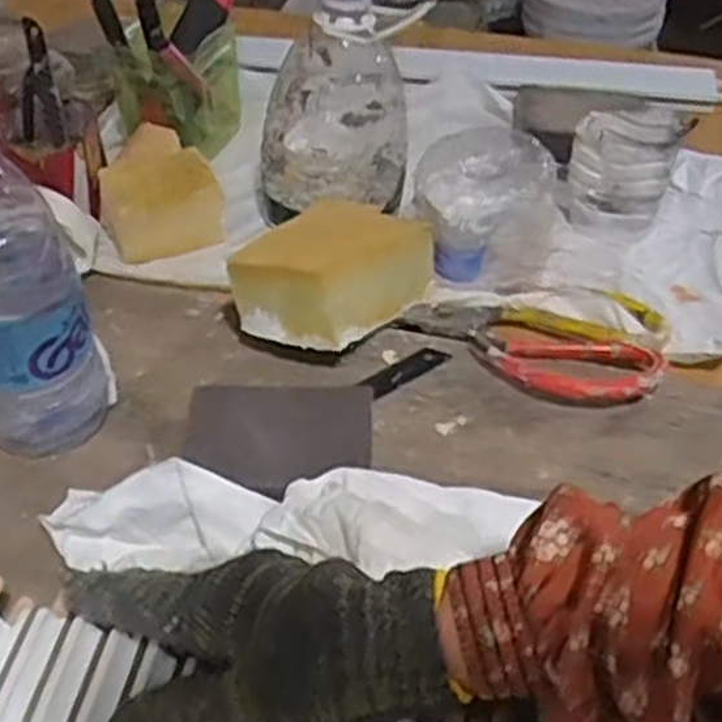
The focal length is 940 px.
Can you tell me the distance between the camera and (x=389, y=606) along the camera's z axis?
1.119 ft

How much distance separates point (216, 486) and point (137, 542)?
0.05 meters

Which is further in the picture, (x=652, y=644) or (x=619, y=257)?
(x=619, y=257)

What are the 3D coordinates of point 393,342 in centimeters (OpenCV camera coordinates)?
(2.0, -1.1, 57.3)

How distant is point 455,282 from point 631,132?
6.52 inches

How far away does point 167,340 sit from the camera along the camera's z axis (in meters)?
0.57

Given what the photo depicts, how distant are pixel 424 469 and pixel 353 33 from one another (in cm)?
27.2

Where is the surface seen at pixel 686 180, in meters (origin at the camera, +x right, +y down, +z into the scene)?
(0.239, -0.132, 0.703)

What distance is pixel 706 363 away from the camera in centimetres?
56.1

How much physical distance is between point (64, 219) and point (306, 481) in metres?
0.28

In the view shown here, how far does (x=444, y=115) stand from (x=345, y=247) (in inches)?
10.93

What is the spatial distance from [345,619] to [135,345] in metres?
0.28

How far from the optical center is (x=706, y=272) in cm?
63.9

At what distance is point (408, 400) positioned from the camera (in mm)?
540

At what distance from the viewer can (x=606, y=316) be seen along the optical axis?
22.36 inches

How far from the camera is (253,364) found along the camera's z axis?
0.56 m

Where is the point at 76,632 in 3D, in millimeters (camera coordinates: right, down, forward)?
(-119, 114, 388)

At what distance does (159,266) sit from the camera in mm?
633

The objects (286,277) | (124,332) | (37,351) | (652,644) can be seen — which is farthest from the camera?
(124,332)

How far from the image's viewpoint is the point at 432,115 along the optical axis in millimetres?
768

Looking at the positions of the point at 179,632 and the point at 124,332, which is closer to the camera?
the point at 179,632

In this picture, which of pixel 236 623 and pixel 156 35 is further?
pixel 156 35

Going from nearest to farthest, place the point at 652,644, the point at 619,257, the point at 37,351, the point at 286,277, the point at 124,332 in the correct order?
the point at 652,644 → the point at 37,351 → the point at 286,277 → the point at 124,332 → the point at 619,257
